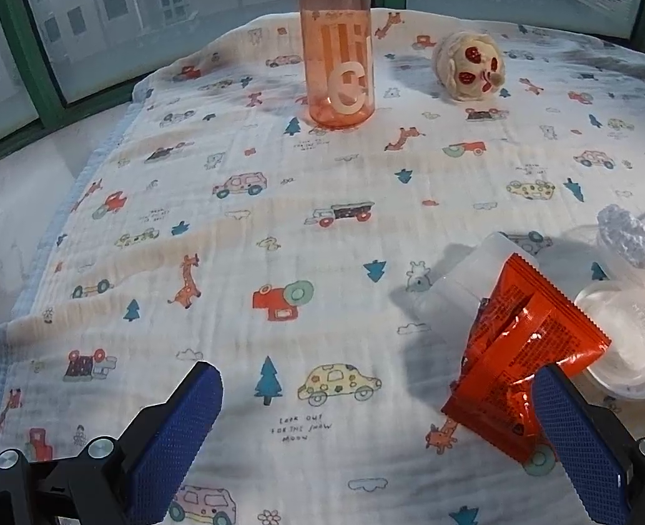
So how much further back is the spot at pixel column 539, row 106 than the spot at pixel column 312, row 285, then? A rough figure will do. Tell me briefly.

12 centimetres more distance.

Work out how far the spot at pixel column 589, row 394 is from the camera's viewpoint. A rough figure will do. Tell me briefly.

About 19 centimetres.

Tell me the distance from the viewpoint to the spot at pixel column 369, row 217. A rough figure will do. Answer in a sentence.

The spot at pixel column 369, row 217 sits about 31 centimetres away.

camera to the spot at pixel column 293, row 484 distance pls
A rough figure will do. Tell me briefly.

About 19 centimetres.

depth of the spot at pixel column 548, row 41
A rough figure will do. Tell me briefly.

Maybe 51 centimetres.

Compute the depth of the spot at pixel column 218, row 199 in camera coordinates. A rough figure will do. Tell me briefly.

35 centimetres.

Report the point-to-point distance between the spot at pixel column 589, row 394 and the spot at pixel column 312, row 285. A rough figure will do. Tell me briefly.

21 centimetres

